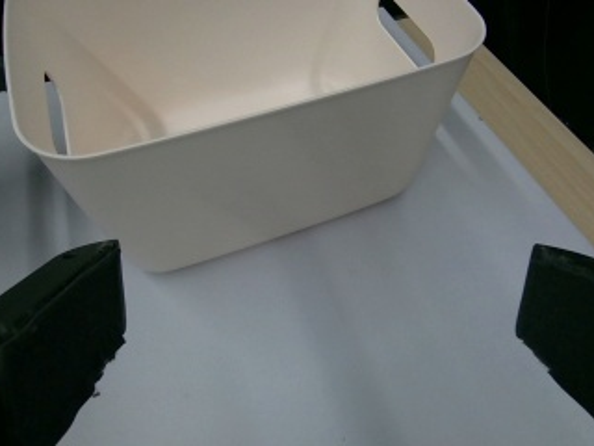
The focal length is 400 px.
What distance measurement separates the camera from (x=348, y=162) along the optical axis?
0.261m

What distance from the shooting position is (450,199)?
13.92 inches

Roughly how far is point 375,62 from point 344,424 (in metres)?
0.283

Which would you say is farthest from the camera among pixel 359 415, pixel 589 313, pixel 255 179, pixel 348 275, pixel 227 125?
pixel 348 275

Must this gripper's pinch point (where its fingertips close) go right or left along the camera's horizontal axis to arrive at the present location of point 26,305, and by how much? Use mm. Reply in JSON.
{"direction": "left", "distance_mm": 45}

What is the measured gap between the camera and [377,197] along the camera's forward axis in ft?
1.067

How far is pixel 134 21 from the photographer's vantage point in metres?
0.307

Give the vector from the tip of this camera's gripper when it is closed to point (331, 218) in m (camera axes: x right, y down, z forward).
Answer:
(0.023, -0.010, 0.209)

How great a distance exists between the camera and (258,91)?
1.309 feet

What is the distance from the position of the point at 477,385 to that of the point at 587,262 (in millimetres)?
234

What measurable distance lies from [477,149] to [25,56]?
1.201 feet

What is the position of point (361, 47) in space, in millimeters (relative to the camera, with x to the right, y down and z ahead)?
(57, -156, 361)

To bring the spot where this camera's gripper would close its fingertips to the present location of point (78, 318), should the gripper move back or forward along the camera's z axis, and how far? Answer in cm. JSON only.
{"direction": "back", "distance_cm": 4.5}

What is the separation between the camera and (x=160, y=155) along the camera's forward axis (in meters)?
0.189

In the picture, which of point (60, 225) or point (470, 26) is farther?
point (60, 225)

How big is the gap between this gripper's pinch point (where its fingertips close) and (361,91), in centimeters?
12.3

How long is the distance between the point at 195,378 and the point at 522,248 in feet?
0.888

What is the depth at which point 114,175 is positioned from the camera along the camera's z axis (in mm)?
190

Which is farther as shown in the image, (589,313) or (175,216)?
(175,216)

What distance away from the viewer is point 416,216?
34.3 centimetres

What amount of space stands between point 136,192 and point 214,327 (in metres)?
0.124

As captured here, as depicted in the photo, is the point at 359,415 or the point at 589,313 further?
the point at 359,415

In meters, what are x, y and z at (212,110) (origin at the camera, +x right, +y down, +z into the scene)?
(-0.082, -0.109, 0.390)

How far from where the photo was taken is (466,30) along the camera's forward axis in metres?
0.249

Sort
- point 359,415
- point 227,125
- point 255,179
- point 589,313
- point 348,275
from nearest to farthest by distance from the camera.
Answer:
point 589,313
point 227,125
point 255,179
point 359,415
point 348,275

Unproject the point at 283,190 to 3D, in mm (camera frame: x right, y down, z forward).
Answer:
(-9, -21, 259)

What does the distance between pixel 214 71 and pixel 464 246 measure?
0.876 ft
